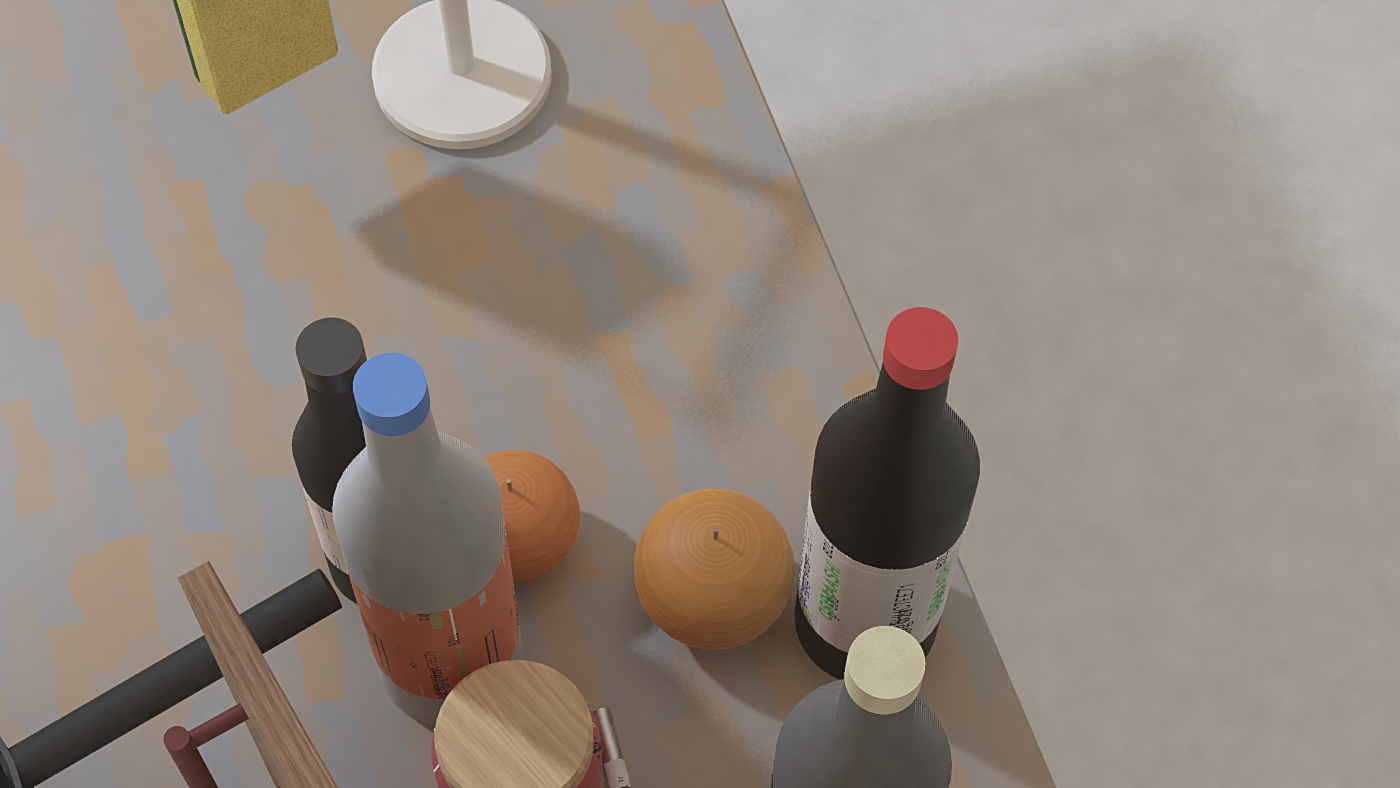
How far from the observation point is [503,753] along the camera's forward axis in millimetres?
1070

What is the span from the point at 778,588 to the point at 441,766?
7.82 inches

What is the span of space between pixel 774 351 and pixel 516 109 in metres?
0.216

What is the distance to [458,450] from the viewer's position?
1011 millimetres

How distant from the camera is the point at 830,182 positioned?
2296 mm

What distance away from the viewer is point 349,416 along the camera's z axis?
1049mm

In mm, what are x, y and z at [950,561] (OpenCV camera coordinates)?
(119, 80, 1087)

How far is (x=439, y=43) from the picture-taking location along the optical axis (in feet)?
4.486

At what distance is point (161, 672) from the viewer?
1.076m

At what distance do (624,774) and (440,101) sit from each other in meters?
0.427

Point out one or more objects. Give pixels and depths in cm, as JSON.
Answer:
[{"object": "bottle", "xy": [423, 543], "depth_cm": 100.2}]

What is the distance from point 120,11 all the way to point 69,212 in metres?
0.146

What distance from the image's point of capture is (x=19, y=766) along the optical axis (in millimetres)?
1069

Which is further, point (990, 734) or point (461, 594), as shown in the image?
point (990, 734)

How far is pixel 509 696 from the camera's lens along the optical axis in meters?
1.083

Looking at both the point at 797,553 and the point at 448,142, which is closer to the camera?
the point at 797,553

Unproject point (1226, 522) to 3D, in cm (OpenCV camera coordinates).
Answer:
(48.9, 11.9, 212.5)

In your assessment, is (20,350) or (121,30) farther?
(121,30)
